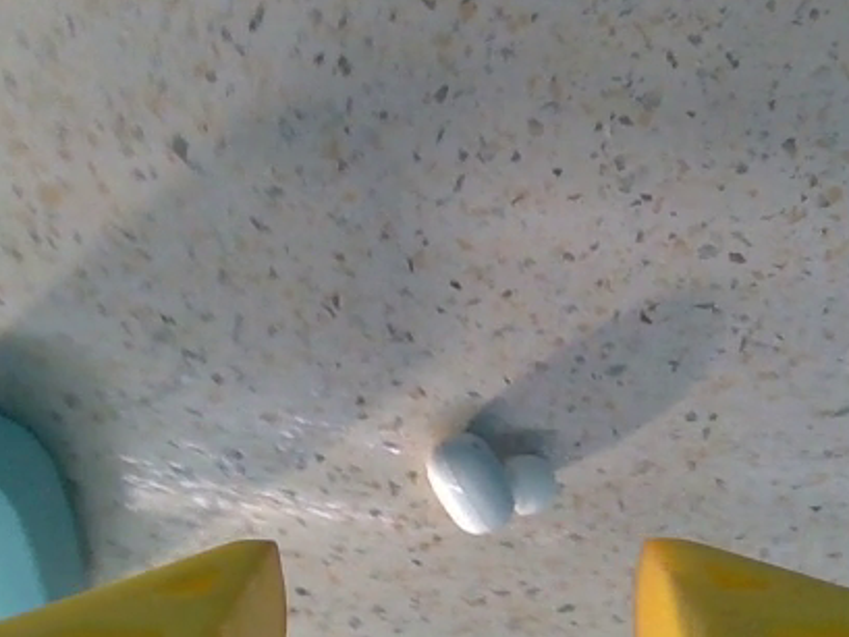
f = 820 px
(1) Please report the distance between the lens and the small white earbud at <482, 490>. [centimetres] A rough figure will do. Leave out the unit.
Solution: 16
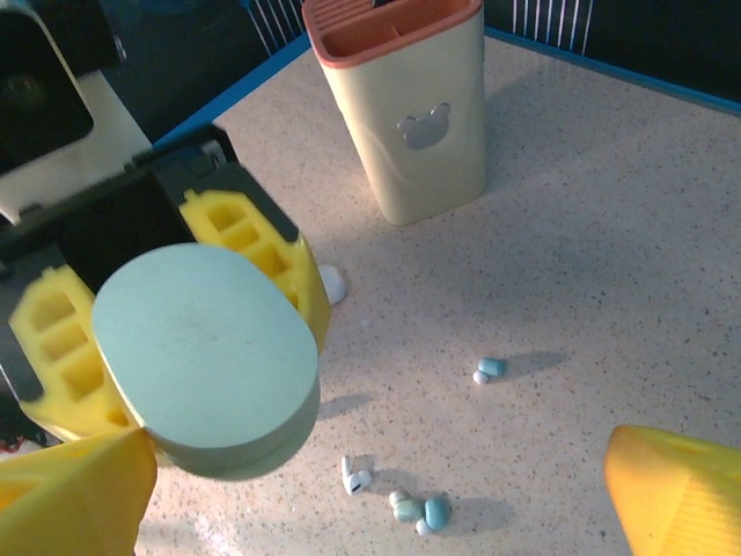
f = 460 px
(2) Please report the distance between the lens and the white stemmed earbud at <356, 483>. [centimetres] A rough figure will do. Leave out the unit.
Solution: 36
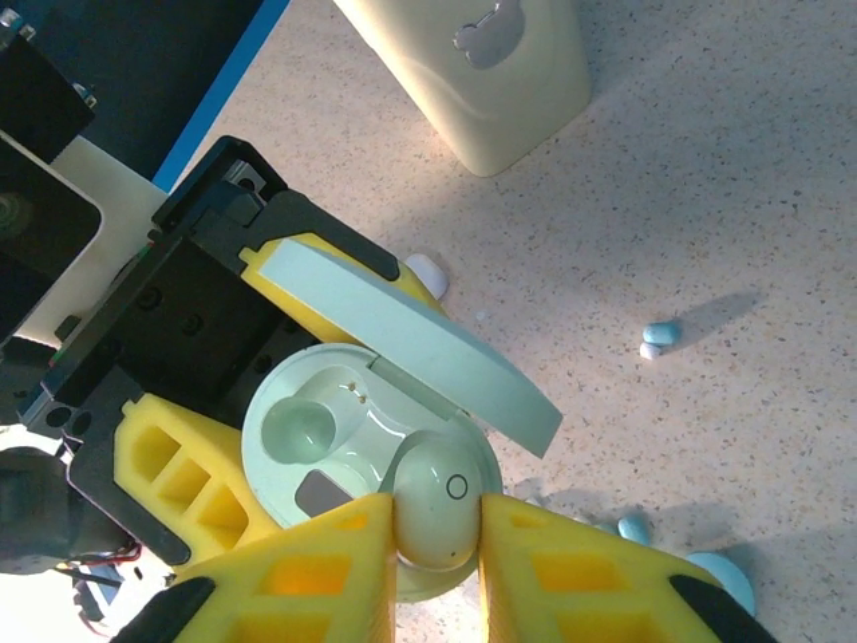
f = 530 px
(3) Please report the distance between the lens and the white stemmed earbud at <438, 478>. [centimetres] A rough figure will do. Leave out the unit.
Solution: 9
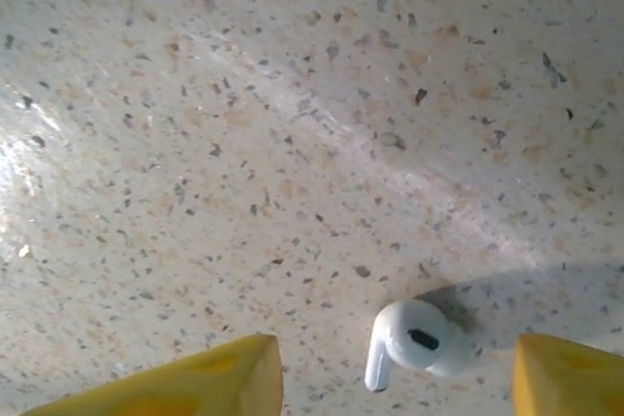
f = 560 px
(4) Please report the distance between the lens and the small white stemmed plastic earbud at <411, 335>. [centimetres] A rough figure will do. Leave out the unit.
Solution: 13
